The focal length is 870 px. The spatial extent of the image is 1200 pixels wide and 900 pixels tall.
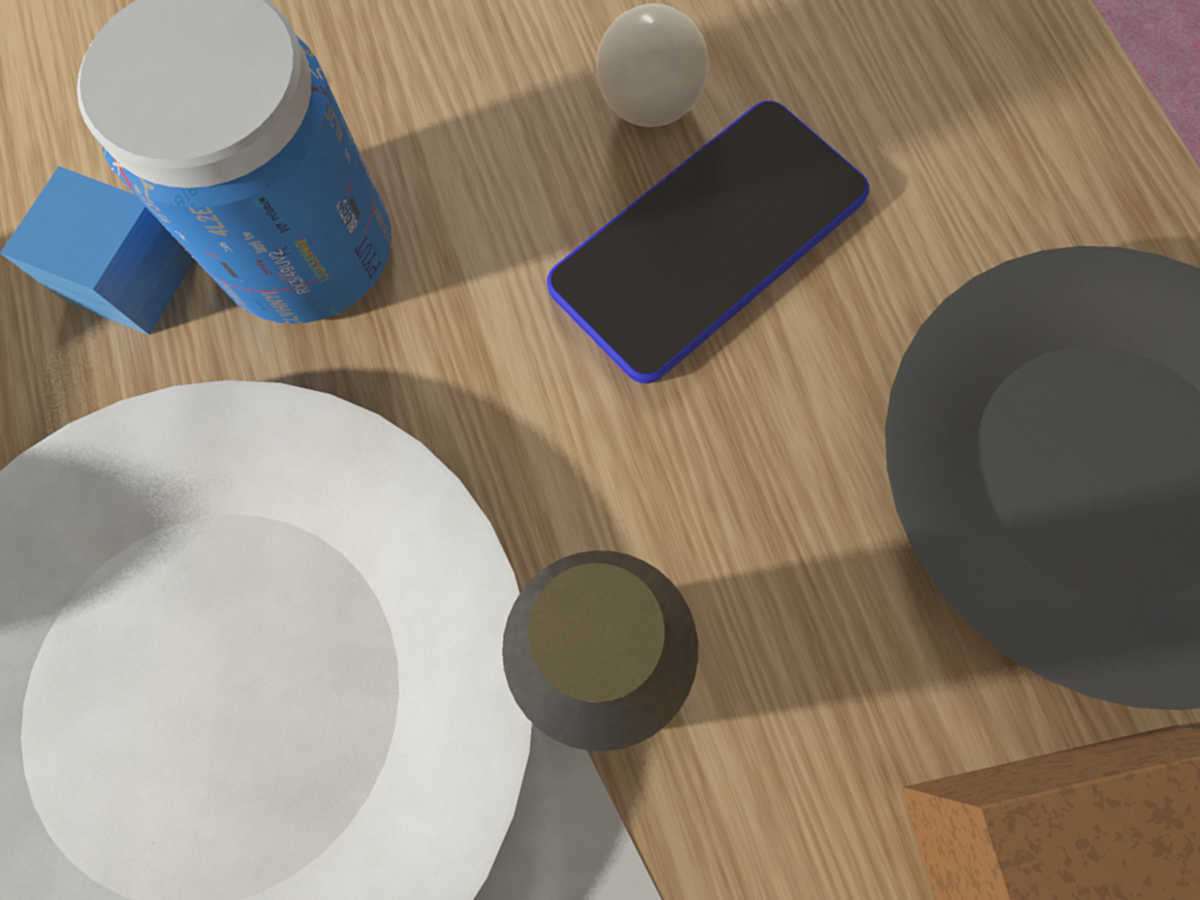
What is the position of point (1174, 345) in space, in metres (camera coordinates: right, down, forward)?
(0.255, -0.046, 0.386)

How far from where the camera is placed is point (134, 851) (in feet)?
1.103

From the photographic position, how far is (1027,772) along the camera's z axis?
31.2 centimetres

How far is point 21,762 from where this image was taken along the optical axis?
1.136 feet

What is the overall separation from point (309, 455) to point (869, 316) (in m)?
0.258

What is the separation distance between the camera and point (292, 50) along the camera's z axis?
300mm

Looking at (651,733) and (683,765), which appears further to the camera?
(683,765)

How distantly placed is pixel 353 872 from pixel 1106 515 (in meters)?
0.337

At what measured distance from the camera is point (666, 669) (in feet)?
0.718

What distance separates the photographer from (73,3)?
0.460 metres

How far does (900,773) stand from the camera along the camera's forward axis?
34.4 cm

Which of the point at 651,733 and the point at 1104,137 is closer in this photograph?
the point at 651,733

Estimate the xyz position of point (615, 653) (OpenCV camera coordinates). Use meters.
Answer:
(0.003, 0.044, 0.190)

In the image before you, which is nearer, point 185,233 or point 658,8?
point 185,233

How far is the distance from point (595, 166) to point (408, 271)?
0.344 feet

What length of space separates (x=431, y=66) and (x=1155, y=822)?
1.446 feet

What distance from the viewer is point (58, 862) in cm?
33.5
